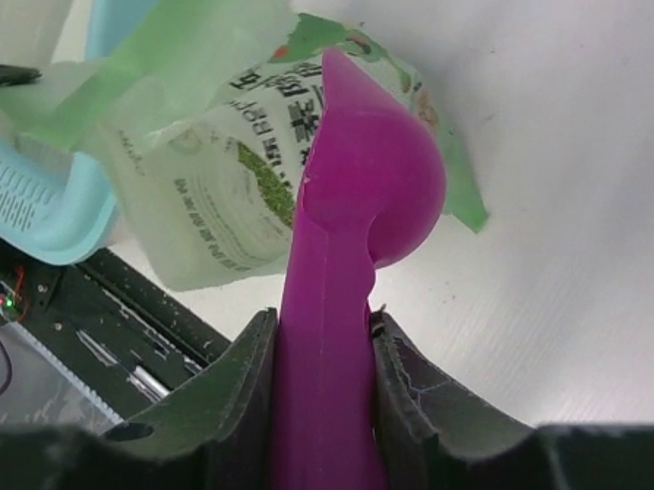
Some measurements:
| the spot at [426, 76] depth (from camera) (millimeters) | 513 |
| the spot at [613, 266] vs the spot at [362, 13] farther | spot at [362, 13] |
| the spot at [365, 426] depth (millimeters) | 111 |
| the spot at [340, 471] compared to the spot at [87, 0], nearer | spot at [340, 471] |
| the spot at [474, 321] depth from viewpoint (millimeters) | 488 |
